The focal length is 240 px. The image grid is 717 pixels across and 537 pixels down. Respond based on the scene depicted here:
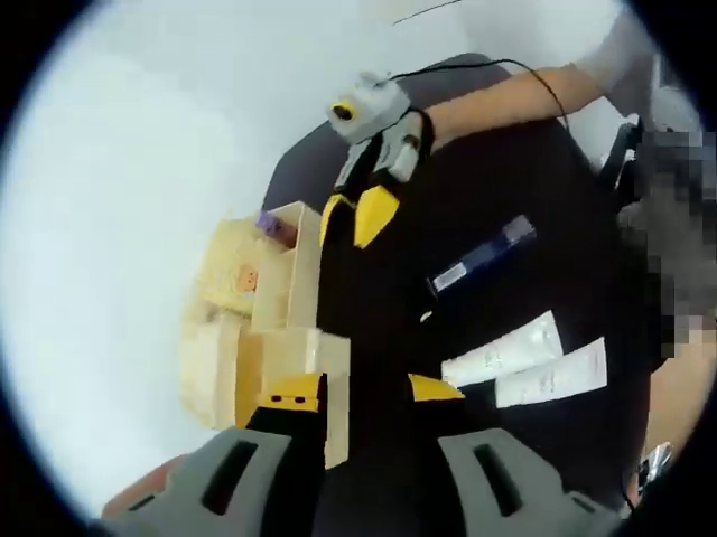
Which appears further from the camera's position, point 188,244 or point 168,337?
point 188,244

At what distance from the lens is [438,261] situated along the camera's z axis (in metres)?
0.252

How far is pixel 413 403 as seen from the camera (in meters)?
0.080

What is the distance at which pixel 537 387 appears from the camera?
13.3 cm

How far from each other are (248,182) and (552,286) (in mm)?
720

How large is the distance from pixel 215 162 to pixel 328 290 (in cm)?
51.0

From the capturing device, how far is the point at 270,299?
1.151ft

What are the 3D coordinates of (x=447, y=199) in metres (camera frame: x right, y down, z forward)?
(0.105, -0.085, 0.271)

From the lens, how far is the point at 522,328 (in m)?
0.172

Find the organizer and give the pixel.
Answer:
[263, 324]

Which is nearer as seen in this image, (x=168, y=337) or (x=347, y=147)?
(x=168, y=337)

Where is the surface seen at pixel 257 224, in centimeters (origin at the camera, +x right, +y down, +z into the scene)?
(-16.1, -6.7, 33.3)

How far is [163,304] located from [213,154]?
1.384ft

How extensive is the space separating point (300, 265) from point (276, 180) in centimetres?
44.2

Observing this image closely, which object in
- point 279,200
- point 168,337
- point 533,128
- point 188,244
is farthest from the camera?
point 279,200

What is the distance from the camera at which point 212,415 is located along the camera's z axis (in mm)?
178

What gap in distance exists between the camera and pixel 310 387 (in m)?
0.092

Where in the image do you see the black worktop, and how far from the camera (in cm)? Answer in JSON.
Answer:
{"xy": [538, 168], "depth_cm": 20.3}

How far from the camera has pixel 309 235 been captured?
14.43 inches
